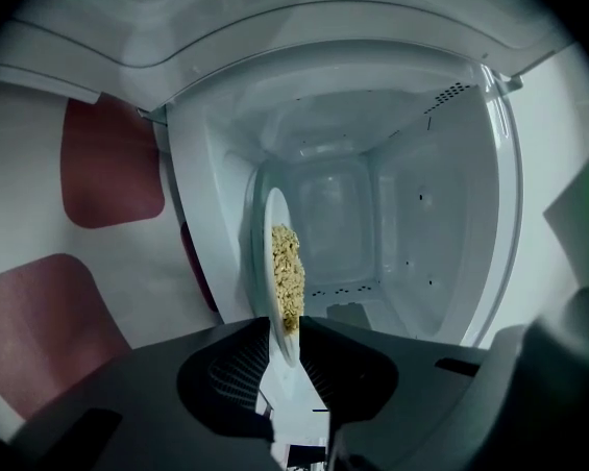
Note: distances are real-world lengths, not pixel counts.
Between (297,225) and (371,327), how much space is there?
228 mm

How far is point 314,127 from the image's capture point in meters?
0.158

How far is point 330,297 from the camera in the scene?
1.037 feet

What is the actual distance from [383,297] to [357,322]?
87mm

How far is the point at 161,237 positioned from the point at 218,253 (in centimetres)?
4.1

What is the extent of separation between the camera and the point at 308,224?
0.320 meters

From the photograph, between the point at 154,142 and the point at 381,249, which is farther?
the point at 381,249

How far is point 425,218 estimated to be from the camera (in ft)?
0.578

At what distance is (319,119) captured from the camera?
0.445 ft

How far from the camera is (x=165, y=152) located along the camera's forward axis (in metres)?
0.082

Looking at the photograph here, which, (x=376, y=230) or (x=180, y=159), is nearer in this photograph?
(x=180, y=159)

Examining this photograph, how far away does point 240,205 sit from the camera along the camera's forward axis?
0.102m

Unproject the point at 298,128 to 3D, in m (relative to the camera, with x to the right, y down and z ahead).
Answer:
(0.006, -0.117, 0.154)

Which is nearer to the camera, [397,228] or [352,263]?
[397,228]

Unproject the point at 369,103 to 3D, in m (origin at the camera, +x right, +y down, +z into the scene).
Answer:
(0.062, -0.106, 0.100)

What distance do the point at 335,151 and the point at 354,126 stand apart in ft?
0.349

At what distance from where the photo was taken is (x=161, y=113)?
64mm
